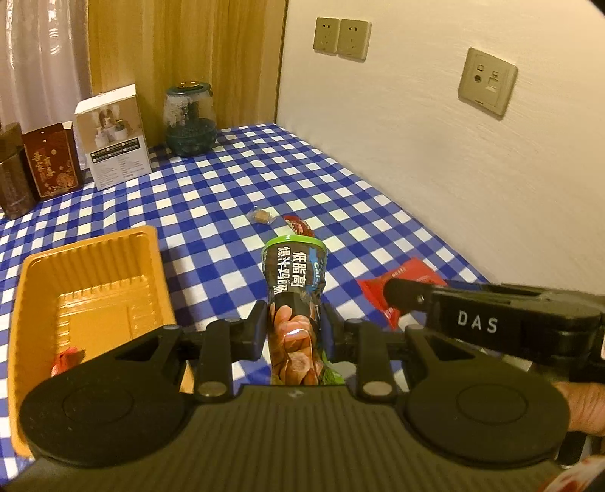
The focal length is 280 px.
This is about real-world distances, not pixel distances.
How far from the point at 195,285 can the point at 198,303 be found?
0.029 metres

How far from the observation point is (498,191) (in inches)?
13.50

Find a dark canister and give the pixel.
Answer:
(11,178)

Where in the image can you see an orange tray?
(38,288)

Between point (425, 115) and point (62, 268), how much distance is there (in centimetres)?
60.7

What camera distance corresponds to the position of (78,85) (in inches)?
35.57

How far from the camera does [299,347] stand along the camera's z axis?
0.124 metres

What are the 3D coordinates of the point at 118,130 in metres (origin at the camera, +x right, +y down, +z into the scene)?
(-0.342, -0.211, 0.441)

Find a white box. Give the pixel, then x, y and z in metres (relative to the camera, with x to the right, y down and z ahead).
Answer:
(114, 140), at (-0.356, -0.194, 0.448)

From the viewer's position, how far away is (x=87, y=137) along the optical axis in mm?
411

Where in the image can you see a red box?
[51, 165]

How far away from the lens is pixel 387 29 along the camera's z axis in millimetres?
390

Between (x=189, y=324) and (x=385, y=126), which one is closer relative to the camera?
(x=189, y=324)

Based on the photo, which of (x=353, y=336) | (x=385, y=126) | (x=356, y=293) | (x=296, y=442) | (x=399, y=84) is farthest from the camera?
(x=385, y=126)

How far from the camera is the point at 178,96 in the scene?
1.641ft

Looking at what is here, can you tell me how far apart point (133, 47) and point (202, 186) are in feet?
1.249

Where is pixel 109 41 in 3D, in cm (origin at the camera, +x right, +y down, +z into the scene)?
(-40.3, -43.0, 39.9)

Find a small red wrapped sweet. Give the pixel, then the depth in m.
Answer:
(66, 358), 0.219 m

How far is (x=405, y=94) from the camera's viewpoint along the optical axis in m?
0.425

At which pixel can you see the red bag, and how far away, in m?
(416, 269), 0.196 m

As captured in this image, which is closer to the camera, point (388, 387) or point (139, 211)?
point (388, 387)

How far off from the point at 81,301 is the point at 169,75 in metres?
0.532

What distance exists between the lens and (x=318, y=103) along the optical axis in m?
0.626
